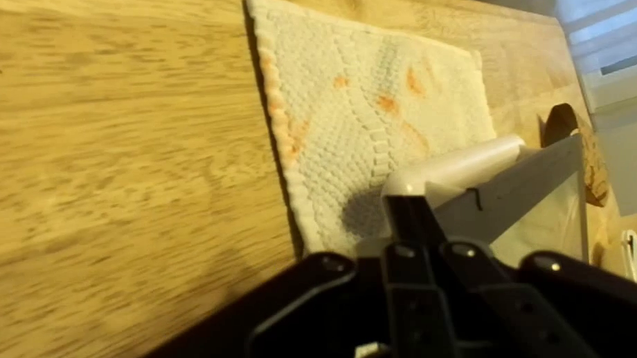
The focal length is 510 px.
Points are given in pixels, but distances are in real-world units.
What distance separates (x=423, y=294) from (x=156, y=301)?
0.08 m

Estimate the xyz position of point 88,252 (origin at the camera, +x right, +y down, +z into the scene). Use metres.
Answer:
(-0.062, 0.020, 0.136)

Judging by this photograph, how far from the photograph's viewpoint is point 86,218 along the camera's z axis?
5.42 inches

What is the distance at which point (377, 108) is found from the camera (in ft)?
0.88

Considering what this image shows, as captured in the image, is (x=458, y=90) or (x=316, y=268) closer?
(x=316, y=268)

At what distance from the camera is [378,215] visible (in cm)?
24.8

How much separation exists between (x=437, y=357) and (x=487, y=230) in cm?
14.2

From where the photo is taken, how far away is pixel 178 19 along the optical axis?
180mm

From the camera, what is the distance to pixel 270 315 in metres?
0.10

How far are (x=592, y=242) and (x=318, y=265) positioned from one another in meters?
0.54

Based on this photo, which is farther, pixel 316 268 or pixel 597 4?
pixel 597 4

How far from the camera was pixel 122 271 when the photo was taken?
142 mm

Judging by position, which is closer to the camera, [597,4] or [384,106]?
[384,106]

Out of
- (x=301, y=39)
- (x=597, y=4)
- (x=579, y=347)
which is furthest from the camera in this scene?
(x=597, y=4)

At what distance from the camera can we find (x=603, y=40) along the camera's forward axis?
1.79m

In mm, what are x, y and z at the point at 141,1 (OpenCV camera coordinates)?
(-60, -60, 170)

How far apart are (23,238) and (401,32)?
0.849ft

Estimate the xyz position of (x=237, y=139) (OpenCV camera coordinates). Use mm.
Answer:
(-30, -15, 189)

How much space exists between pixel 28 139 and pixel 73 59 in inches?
1.13

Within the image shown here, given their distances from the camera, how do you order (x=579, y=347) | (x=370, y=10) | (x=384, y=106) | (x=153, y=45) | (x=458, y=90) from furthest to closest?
1. (x=458, y=90)
2. (x=370, y=10)
3. (x=384, y=106)
4. (x=153, y=45)
5. (x=579, y=347)

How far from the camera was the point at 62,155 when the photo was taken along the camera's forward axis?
0.448 feet

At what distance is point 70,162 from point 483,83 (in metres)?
0.34

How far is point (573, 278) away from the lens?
0.12 metres
